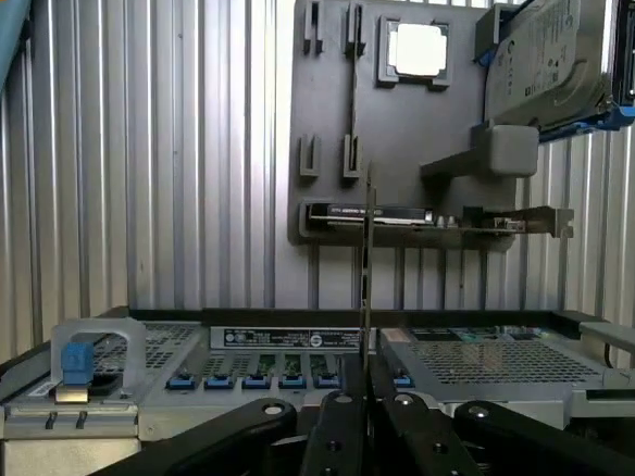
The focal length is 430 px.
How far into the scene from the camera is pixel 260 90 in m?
0.376

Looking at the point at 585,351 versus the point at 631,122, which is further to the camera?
the point at 585,351

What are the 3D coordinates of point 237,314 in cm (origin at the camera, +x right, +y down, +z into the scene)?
(-6.8, 6.6, 36.8)

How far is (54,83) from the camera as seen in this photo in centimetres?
36.5

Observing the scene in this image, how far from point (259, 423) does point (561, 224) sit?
9.70 inches

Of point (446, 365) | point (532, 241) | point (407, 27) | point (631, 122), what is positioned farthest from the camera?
point (532, 241)

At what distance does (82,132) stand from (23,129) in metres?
0.048

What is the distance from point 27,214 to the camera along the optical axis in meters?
0.366

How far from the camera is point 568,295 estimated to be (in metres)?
0.403

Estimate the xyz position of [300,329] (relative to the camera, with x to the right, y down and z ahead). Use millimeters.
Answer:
(-14, 80, 371)

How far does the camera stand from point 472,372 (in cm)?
26.6

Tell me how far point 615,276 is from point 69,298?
50.5 cm

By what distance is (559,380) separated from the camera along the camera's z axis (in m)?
0.254

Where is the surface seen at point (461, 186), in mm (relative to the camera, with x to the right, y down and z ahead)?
(130, -47, 384)

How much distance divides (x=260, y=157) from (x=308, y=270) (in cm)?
10.8

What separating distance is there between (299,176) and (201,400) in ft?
0.696

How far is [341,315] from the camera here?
14.72 inches

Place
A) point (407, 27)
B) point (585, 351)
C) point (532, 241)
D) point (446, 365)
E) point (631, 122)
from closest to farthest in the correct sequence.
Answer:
point (631, 122), point (446, 365), point (585, 351), point (407, 27), point (532, 241)

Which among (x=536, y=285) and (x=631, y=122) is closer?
(x=631, y=122)

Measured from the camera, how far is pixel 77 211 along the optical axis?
368mm

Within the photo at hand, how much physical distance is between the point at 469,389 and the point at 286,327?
0.571ft

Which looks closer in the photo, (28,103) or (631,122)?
(631,122)

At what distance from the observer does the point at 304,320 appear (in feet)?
1.221
